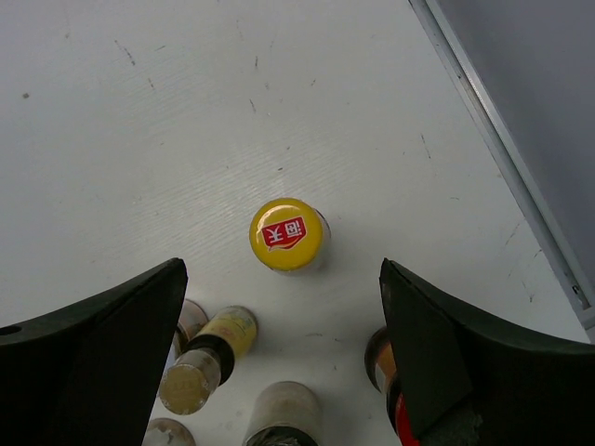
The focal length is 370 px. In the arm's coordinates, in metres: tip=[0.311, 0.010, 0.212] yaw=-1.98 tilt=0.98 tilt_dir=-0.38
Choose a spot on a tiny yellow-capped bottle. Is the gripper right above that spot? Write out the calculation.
Tiny yellow-capped bottle: pixel (290, 232)
Where the gripper would land: (284, 268)
Error right in the image ≈ 0.003 m
Error up in the image ≈ 0.016 m
Image right, in the arm's axes = (cos(yaw), sin(yaw)) = (cos(-1.98), sin(-1.98)) = (-0.398, -0.917)
Image up, in the arm's axes = (-sin(yaw), cos(yaw)) = (0.917, -0.398)
Move = error right * image right + error up * image up = 0.003 * (-0.398, -0.917) + 0.016 * (0.917, -0.398) = (0.013, -0.009) m
New position = tip + move = (0.311, 0.010) + (0.013, -0.009) = (0.324, 0.001) m
Distance to move = sqrt(0.013^2 + (-0.009)^2) = 0.016 m
Lined up (within 0.02 m)? 0.016 < 0.02, so yes
